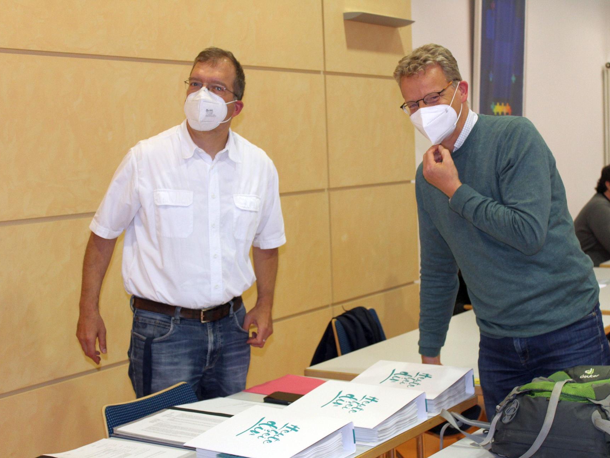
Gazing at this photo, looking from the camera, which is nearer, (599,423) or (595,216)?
(599,423)

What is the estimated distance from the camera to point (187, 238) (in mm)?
2087

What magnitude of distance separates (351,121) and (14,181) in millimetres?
2041

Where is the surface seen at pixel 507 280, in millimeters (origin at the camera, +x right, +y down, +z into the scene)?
(535, 137, 1708)

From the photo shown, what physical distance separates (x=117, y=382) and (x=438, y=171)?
186 cm

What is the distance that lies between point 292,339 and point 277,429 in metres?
2.21

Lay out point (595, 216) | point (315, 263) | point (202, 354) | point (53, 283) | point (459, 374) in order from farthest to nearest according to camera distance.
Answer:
1. point (595, 216)
2. point (315, 263)
3. point (53, 283)
4. point (202, 354)
5. point (459, 374)

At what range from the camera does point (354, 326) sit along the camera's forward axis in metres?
2.92

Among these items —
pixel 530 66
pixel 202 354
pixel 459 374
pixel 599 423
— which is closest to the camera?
pixel 599 423

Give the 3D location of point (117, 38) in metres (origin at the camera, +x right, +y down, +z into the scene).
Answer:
(-0.80, -0.82, 2.80)

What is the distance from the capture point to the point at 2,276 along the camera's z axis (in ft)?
8.21

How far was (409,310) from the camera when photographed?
4.37 m

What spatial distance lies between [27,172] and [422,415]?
1.80m

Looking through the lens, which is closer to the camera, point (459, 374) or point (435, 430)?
point (459, 374)

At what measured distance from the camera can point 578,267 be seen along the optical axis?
1.71 metres

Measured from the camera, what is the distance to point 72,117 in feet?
8.79

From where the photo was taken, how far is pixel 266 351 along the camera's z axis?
3.50m

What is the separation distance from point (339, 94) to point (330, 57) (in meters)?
0.22

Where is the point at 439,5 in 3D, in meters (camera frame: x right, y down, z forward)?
(1.04, -1.72, 4.99)

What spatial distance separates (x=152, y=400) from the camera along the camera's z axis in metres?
1.78

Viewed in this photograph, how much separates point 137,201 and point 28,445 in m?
1.20

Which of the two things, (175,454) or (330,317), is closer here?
(175,454)

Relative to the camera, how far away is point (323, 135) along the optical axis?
3.77m
